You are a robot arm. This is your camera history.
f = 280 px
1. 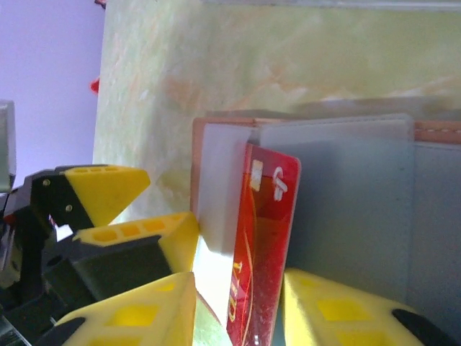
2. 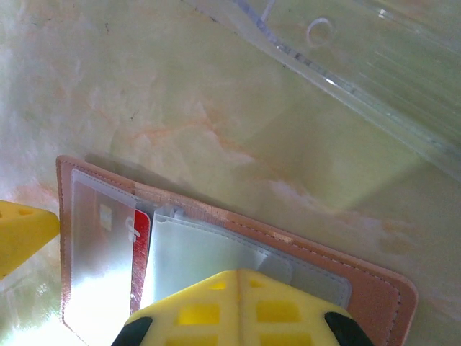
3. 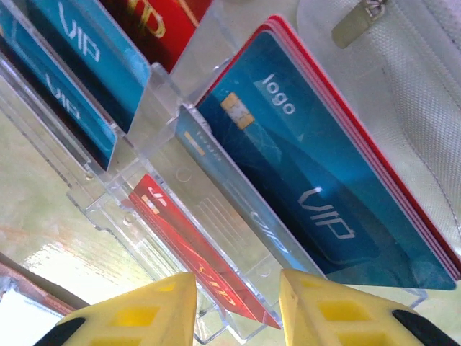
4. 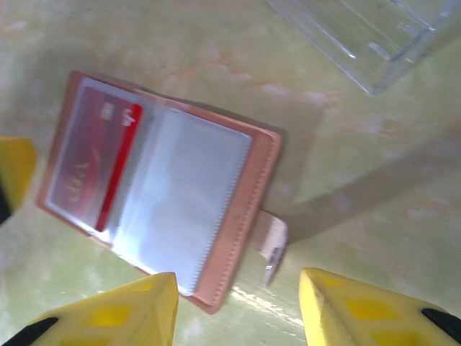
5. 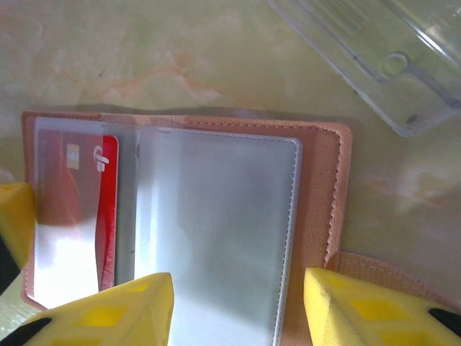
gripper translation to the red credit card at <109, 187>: left 6 cm; up 1 cm; forward 4 cm
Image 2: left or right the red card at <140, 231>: left
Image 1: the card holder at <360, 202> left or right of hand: right
